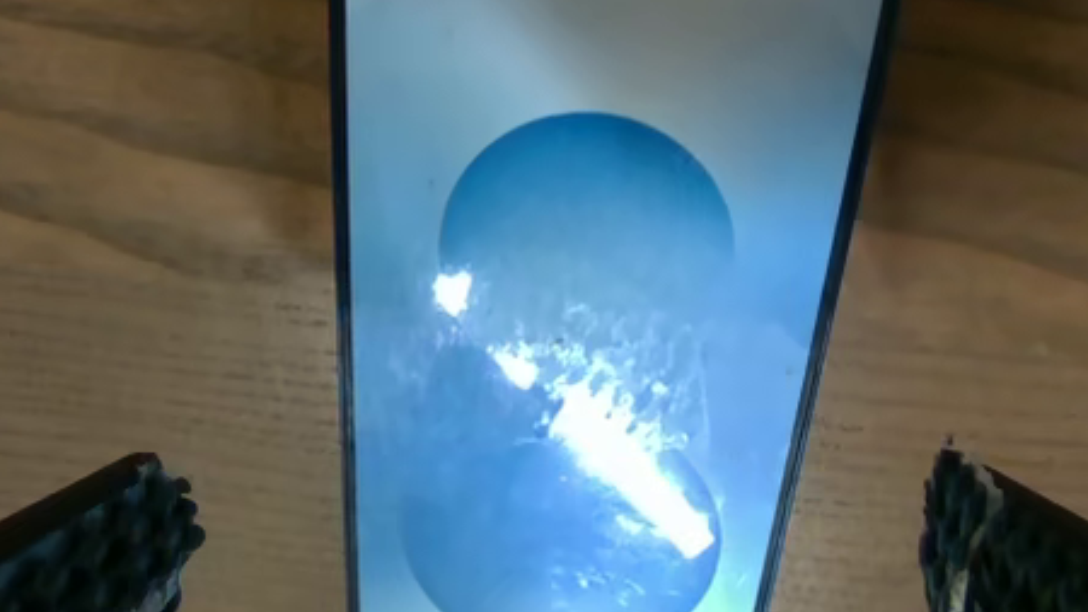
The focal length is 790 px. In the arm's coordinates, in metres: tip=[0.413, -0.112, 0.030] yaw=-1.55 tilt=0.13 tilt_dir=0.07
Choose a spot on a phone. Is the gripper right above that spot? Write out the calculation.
Phone: pixel (591, 279)
Spot straight below the gripper: (555, 384)
Gap right in the picture ≈ 0.005 m
Gap up in the picture ≈ 0.018 m
Picture right, in the arm's axes = (cos(yaw), sin(yaw)) = (cos(-1.55), sin(-1.55)) = (0.021, -1.000)
Picture up, in the arm's axes = (-sin(yaw), cos(yaw)) = (1.000, 0.021)
Move = gap right · picture right + gap up · picture up = 0.005 · (0.021, -1.000) + 0.018 · (1.000, 0.021) = (0.018, -0.005) m
New position = tip + move = (0.413, -0.112) + (0.018, -0.005) = (0.431, -0.117) m
Length of the move = √(0.018² + (-0.005)²) = 0.019 m
Lined up (within 0.02 m)? 0.019 < 0.02, so yes
